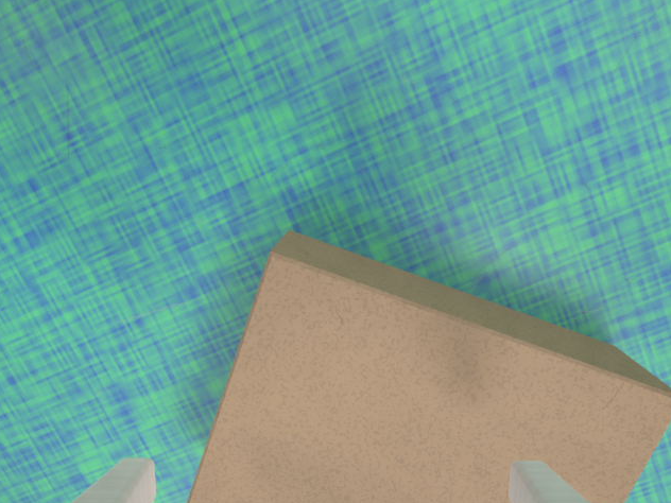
depth from camera for the box @ (415, 395)
Roughly is fine. Use a full sentence. From the lens, the box @ (415, 395) is about 0.11m away.
Find out if pixel (570, 276) is farther than 0.06m from the camera yes
Would you say pixel (525, 285) lies more than 0.078m from where the camera is? yes
Checking: how far is pixel (619, 206) from my camera right now? Roughly is fine. Use a full sentence. The depth of pixel (619, 206) is 0.13m.
